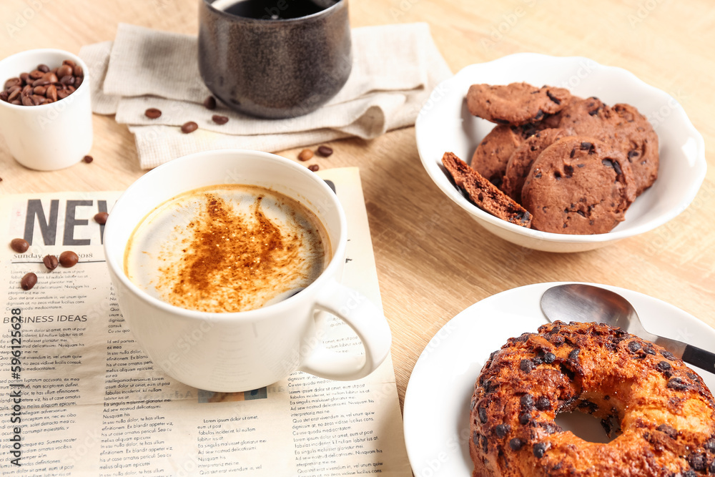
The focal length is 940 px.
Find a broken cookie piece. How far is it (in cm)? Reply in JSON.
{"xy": [485, 192], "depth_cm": 45.7}
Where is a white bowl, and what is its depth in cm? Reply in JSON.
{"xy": [584, 83], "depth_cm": 52.0}
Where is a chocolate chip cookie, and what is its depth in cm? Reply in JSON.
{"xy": [578, 187], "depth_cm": 45.3}
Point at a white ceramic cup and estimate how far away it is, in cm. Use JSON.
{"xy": [245, 330], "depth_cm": 35.9}
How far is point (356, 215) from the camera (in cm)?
48.7
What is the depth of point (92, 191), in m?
0.492
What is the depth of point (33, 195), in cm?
47.9
